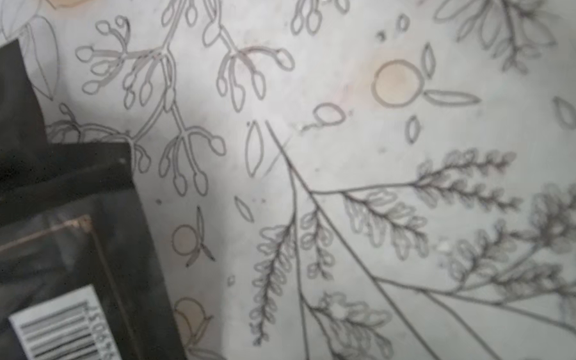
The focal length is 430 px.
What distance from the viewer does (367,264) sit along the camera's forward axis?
0.09 m

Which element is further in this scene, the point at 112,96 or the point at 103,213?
the point at 112,96

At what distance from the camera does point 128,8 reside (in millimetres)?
112

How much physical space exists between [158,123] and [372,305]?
0.06m

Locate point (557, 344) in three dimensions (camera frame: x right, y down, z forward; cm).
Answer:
(4.4, 2.7, 8.6)

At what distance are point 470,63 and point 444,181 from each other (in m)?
0.02

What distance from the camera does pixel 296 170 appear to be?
3.87 inches

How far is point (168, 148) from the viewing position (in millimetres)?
104

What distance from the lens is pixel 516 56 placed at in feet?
0.31

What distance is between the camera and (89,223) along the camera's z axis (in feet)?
0.27

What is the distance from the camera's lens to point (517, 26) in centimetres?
9.6

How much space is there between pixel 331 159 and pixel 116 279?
0.170 feet

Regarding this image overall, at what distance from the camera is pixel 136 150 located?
0.10 metres

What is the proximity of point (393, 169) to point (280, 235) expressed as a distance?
2.6 cm

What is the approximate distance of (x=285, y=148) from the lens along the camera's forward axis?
0.326ft

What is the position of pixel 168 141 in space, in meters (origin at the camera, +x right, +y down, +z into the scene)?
(-0.030, -0.009, 0.104)

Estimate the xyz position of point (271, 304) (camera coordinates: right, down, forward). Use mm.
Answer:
(-4, 25, 94)

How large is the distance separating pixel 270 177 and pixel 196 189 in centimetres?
1.8

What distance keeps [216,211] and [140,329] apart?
0.100 feet
